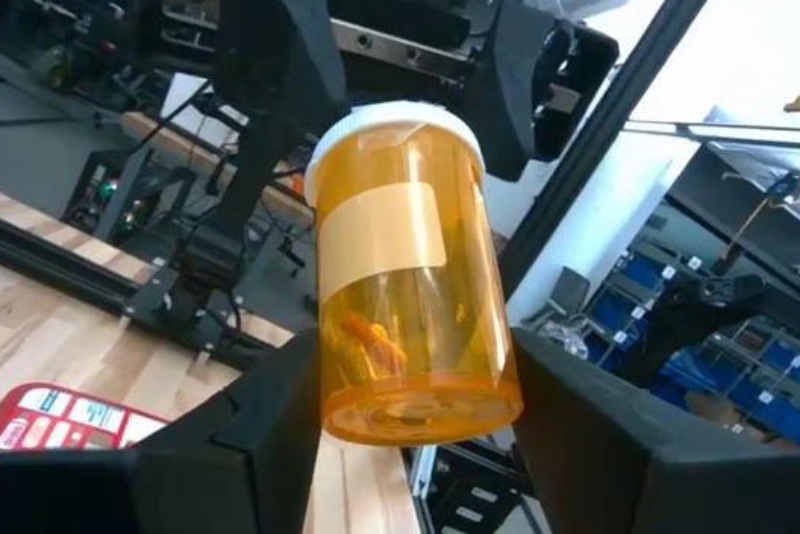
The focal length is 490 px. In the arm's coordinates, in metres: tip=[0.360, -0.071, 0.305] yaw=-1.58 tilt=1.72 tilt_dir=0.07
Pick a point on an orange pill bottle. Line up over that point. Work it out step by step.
Orange pill bottle: pixel (408, 276)
Spot straight below the gripper: (419, 351)
Error right in the image ≈ -0.014 m
Error up in the image ≈ -0.013 m, after correcting for the viewing angle (in raw pixels, the point is above the landing spot)
Image right, in the arm's axes = (cos(yaw), sin(yaw)) = (cos(-1.58), sin(-1.58)) = (-0.009, -1.000)
Image up, in the arm's axes = (-sin(yaw), cos(yaw)) = (1.000, -0.009)
Move = error right * image right + error up * image up = -0.014 * (-0.009, -1.000) + (-0.013) * (1.000, -0.009) = (-0.013, 0.014) m
Goal = tip + move = (0.360, -0.071) + (-0.013, 0.014) = (0.347, -0.057) m
Length of the move = sqrt((-0.013)^2 + 0.014^2) = 0.019 m
Lined up before moving (within 0.02 m)? 0.019 < 0.02, so yes
